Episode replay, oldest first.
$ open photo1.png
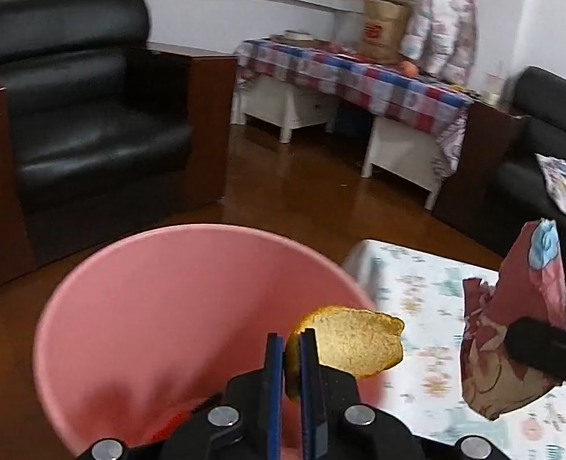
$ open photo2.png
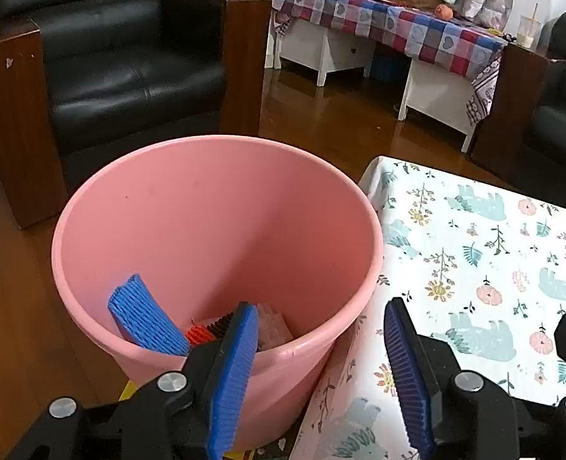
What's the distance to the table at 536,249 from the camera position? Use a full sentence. The table at 536,249 appears at a camera distance of 307 mm.
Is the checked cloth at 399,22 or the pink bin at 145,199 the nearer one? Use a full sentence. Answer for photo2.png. Between the pink bin at 145,199 and the checked cloth at 399,22, the nearer to the camera turns out to be the pink bin.
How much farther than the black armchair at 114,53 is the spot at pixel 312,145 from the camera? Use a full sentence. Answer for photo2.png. Along the viewing axis, the spot at pixel 312,145 lies beyond the black armchair at 114,53 by 326 mm.
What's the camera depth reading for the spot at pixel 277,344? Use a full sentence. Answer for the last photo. From where the picture was taken, the spot at pixel 277,344 is about 388 mm away.
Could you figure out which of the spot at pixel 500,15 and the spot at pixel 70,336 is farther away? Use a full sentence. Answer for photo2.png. Of the spot at pixel 500,15 and the spot at pixel 70,336, the one with the larger depth is the spot at pixel 500,15.
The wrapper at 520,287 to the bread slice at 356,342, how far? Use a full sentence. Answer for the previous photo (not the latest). As the crow flies, the wrapper at 520,287 to the bread slice at 356,342 is 76 mm.
